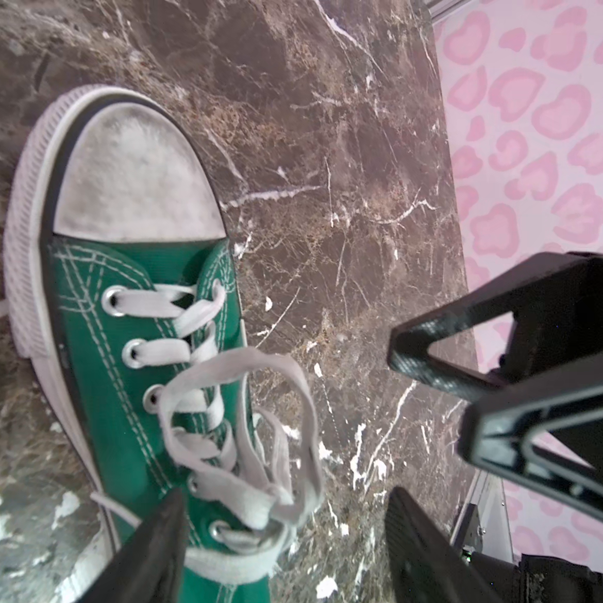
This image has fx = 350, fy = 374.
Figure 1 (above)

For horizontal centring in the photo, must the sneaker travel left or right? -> right
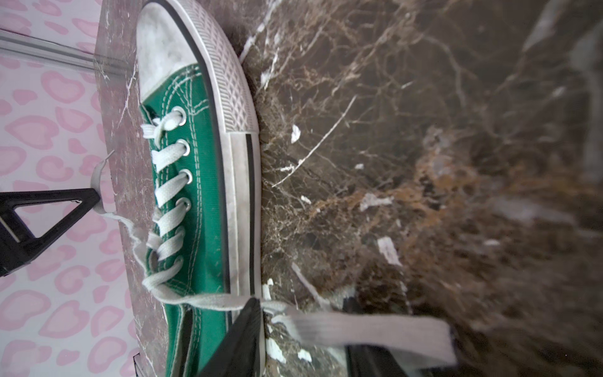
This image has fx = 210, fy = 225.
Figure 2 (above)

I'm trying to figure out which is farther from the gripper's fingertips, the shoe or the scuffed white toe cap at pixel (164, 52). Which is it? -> the scuffed white toe cap
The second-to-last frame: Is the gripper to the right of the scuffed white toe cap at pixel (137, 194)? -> yes
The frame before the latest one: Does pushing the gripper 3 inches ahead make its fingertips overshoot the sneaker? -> yes
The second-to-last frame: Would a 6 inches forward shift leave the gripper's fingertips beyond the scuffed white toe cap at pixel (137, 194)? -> yes
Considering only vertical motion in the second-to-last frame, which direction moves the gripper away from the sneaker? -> down
